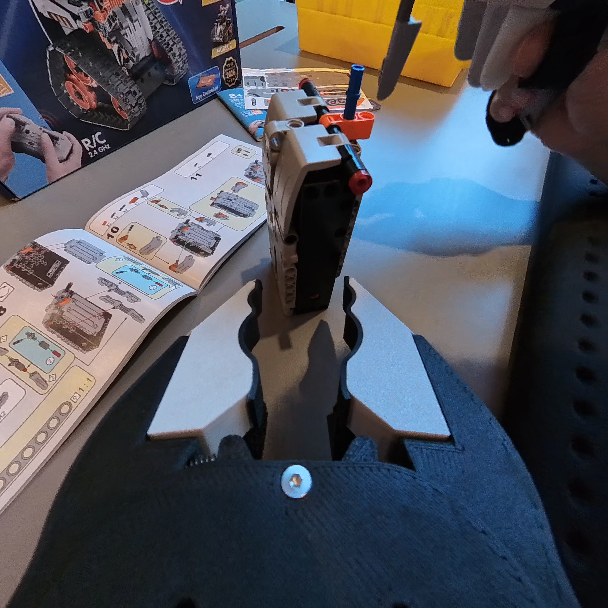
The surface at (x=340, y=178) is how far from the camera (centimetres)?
Approx. 9.7 cm.
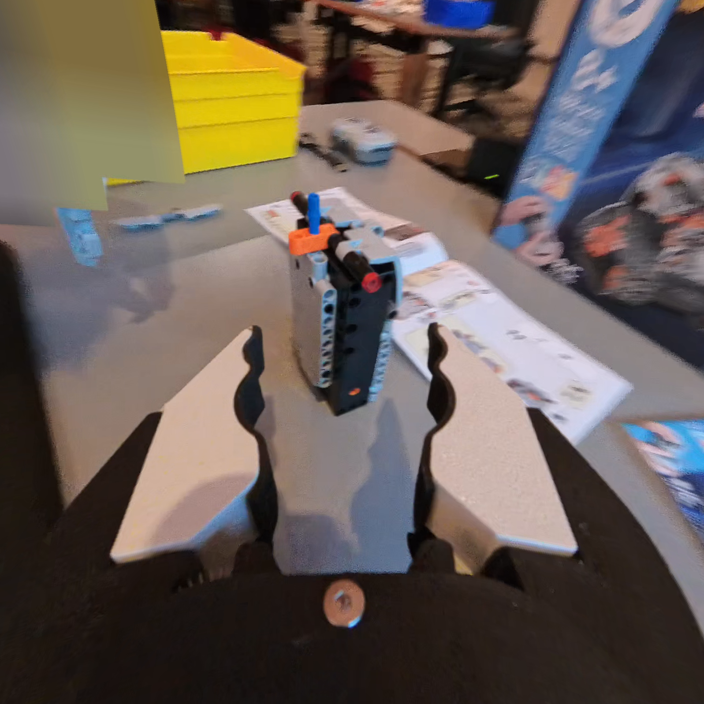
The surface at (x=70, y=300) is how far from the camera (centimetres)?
Approx. 27.1 cm.
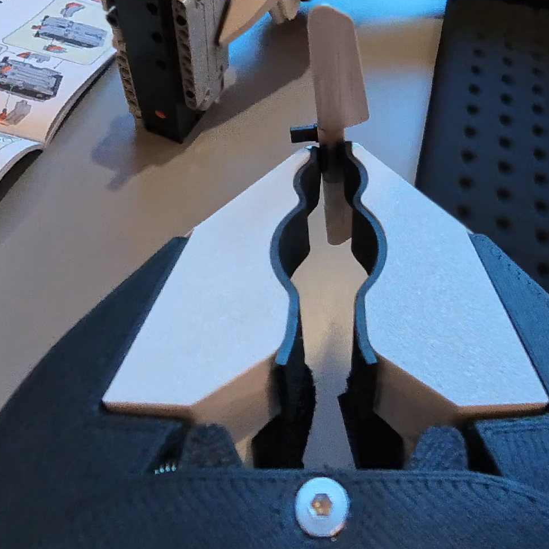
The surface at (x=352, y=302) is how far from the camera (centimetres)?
Approx. 24.3 cm.
